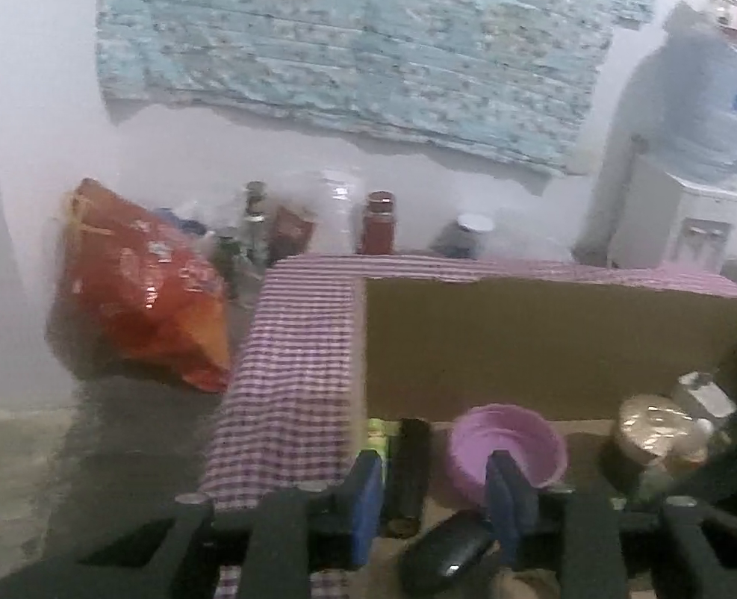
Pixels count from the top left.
**Question:** In this picture, how far from the camera is the spot at (328,237)?
**Answer:** 1.47 m.

**Question:** Is the spot at (534,102) less than 0.93 m out from the lens? Return a boolean.
**Answer:** False

**Question:** How far is the spot at (216,182) away from the spot at (275,84)?
**Answer:** 0.32 m.

**Question:** Work out how far the spot at (262,237) is from the camera's viewpoint.
**Answer:** 1.41 m.

**Question:** I want to know how far the spot at (216,182) is from the camera.
**Answer:** 1.45 m.

**Question:** Straight-line distance, the spot at (662,210) to the spot at (534,102)?
**Answer:** 0.47 m.

**Question:** In this photo, does the spot at (275,84) lie less than 2 m from the point the shot was taken from? Return a boolean.
**Answer:** True

